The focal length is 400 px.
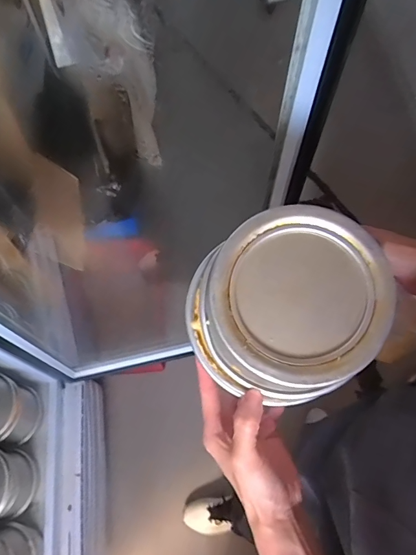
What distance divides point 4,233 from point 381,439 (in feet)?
3.71

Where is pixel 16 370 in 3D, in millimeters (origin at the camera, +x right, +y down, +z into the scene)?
(-517, 251, 1061)

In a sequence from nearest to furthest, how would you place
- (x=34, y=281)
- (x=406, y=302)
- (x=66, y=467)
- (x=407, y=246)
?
(x=407, y=246), (x=406, y=302), (x=66, y=467), (x=34, y=281)

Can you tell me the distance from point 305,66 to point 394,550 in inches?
16.79

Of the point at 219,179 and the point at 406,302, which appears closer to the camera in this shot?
the point at 406,302

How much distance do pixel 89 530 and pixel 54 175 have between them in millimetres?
1133

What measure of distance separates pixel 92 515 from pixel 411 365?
1.04 meters

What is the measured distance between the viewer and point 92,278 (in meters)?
1.51

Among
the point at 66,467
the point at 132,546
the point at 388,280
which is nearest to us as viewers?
the point at 388,280

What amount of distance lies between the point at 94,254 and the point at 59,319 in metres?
0.35

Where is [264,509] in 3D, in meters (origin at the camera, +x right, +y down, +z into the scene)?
(0.049, 0.202, 0.340)

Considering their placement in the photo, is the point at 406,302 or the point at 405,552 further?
the point at 406,302

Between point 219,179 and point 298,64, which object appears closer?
point 298,64

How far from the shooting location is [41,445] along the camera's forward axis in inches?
43.21

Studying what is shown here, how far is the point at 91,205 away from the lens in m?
1.23

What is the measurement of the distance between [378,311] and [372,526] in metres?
0.16

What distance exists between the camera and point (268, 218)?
315 mm

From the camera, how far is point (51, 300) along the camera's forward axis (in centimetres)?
127.9

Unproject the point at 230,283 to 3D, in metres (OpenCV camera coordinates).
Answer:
(0.018, 0.005, 0.309)

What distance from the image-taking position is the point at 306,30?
14.98 inches

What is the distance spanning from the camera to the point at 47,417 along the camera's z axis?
1.13 metres

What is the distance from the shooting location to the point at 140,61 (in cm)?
157.2

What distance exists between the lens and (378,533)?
0.910 ft
